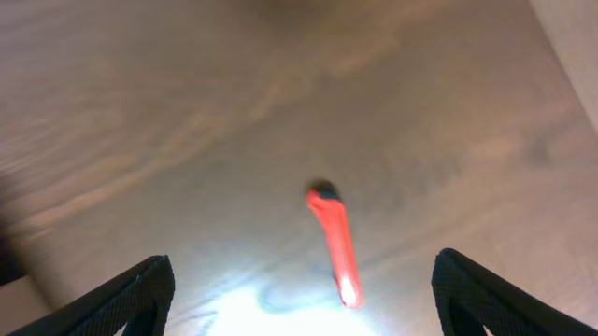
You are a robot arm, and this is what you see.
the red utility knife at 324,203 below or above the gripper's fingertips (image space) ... Above
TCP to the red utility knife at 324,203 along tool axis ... 23 cm
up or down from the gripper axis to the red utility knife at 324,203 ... Down
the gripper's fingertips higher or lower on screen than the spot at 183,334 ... Higher
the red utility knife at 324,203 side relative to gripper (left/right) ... Right
